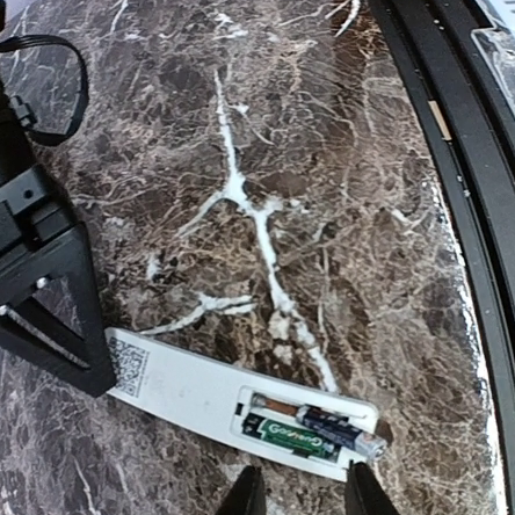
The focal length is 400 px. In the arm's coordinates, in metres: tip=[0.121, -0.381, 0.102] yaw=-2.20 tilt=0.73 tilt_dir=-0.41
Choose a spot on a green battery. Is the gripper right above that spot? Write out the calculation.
Green battery: at (307, 444)
Spot straight below the gripper: (335, 442)
Offset right in the image ≈ -0.012 m
Offset up in the image ≈ -0.002 m
Image right, in the arm's axes = (cos(yaw), sin(yaw)) = (cos(-2.20), sin(-2.20)) = (-0.589, -0.808)
Image up, in the arm's axes = (-sin(yaw), cos(yaw)) = (0.808, -0.589)
Move = offset right × image right + offset up × image up = -0.012 × (-0.589, -0.808) + (-0.002) × (0.808, -0.589) = (0.005, 0.011) m
Goal = tip + move = (0.121, -0.381) + (0.005, 0.011) = (0.126, -0.370) m
Distance to move = √(0.005² + 0.011²) = 0.012 m
Lined up (within 0.02 m)? 0.012 < 0.02, so yes
